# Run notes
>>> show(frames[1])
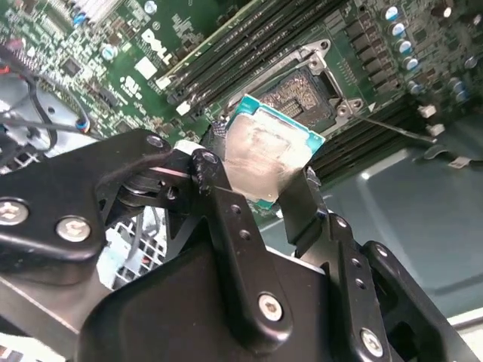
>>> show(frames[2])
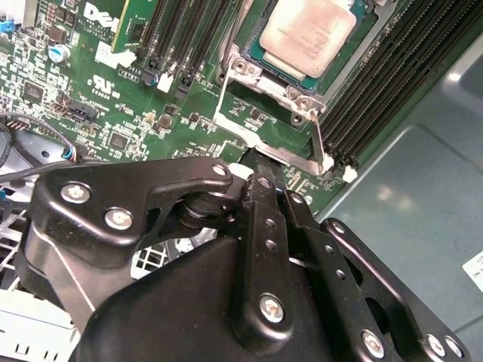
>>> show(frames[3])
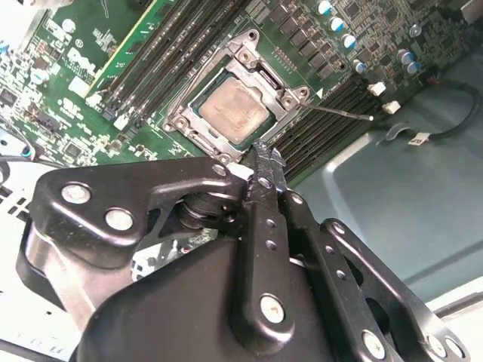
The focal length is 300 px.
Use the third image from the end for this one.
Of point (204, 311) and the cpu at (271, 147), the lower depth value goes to point (204, 311).
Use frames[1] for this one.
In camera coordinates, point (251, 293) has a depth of 0.063 m.
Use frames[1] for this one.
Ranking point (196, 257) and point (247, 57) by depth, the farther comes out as point (247, 57).
